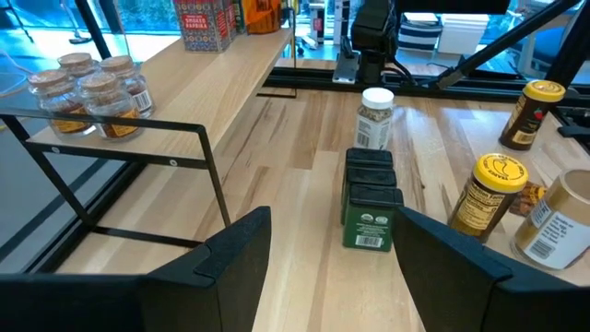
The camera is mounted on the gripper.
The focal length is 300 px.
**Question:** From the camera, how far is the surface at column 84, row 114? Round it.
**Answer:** Roughly 27 cm.

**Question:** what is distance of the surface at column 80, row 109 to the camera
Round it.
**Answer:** Around 28 cm.

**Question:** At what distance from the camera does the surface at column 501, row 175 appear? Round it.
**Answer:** Around 30 cm.

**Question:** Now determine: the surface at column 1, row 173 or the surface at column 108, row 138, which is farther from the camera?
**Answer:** Farther: the surface at column 1, row 173

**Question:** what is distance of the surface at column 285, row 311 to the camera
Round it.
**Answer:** Approximately 31 cm.

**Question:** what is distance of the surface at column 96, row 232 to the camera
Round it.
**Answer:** The depth is 39 cm.

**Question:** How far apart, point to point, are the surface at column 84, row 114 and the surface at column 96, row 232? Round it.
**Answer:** 20 cm

